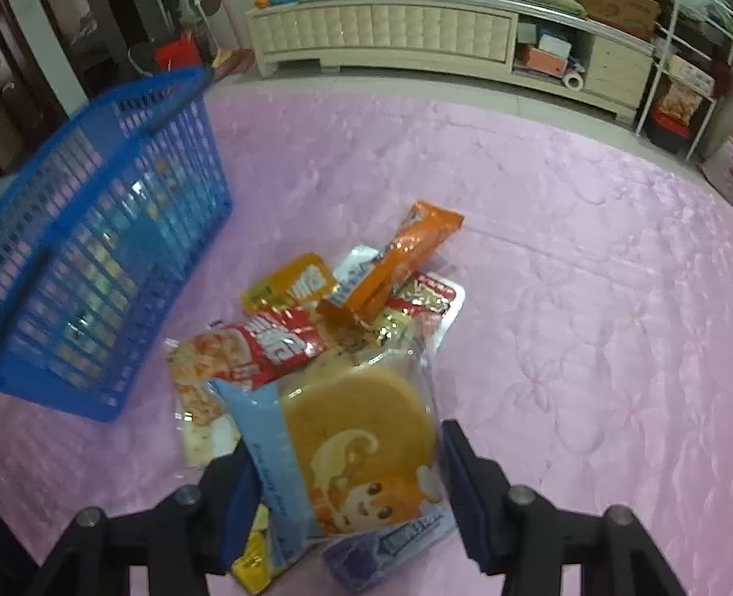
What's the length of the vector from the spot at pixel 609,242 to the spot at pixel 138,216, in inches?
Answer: Looks like 13.6 in.
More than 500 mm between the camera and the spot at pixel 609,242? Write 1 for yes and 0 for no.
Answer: 0
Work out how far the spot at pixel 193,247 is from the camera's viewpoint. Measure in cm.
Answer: Close to 25.4 cm.
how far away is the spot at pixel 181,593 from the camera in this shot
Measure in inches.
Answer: Close to 1.5 in.
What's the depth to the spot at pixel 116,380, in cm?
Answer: The camera is 19.3 cm from the spot at pixel 116,380.
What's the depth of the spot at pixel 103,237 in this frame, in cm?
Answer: Approximately 15.6 cm.
